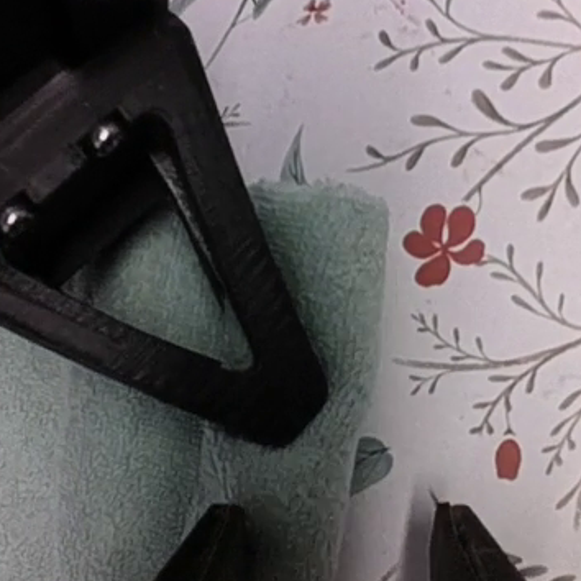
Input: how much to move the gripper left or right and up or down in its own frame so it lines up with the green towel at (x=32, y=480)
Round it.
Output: In gripper coordinates, pointing the fingers straight at the green towel at (x=32, y=480) calls for a shift of 9 cm left and 3 cm down.
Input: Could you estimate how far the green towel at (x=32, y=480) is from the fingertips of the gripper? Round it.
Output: From the fingertips, the distance to the green towel at (x=32, y=480) comes to 9 cm.
